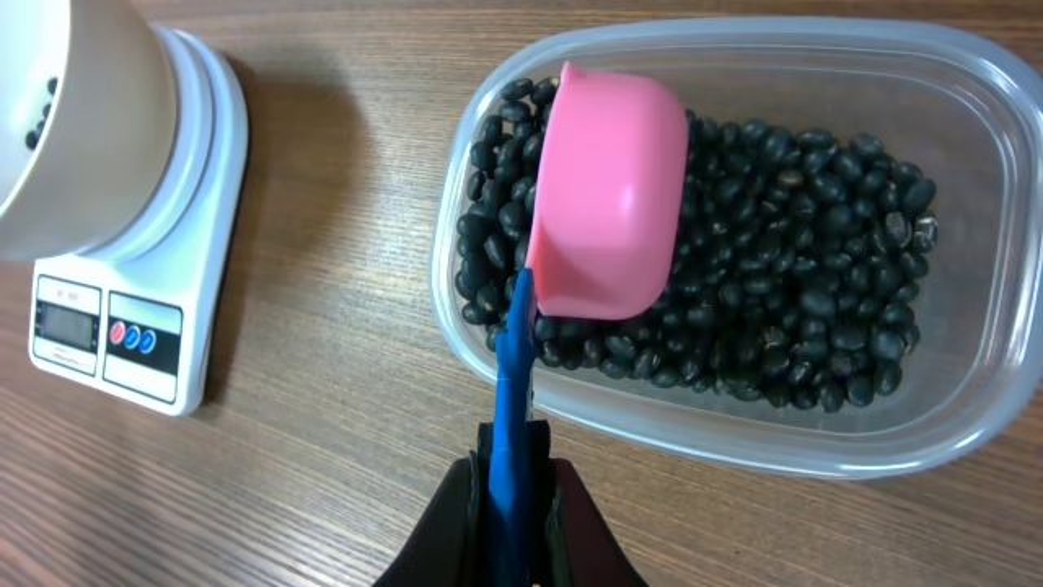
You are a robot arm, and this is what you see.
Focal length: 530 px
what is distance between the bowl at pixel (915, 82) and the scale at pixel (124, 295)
37.6 cm.

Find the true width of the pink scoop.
3.8 cm.

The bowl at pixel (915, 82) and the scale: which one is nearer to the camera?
The bowl.

